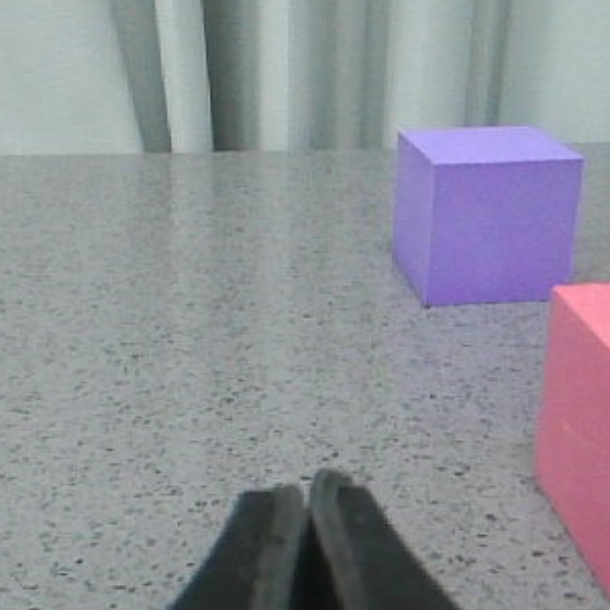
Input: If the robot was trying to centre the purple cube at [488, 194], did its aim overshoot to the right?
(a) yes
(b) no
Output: b
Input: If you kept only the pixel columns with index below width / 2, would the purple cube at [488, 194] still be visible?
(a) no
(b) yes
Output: a
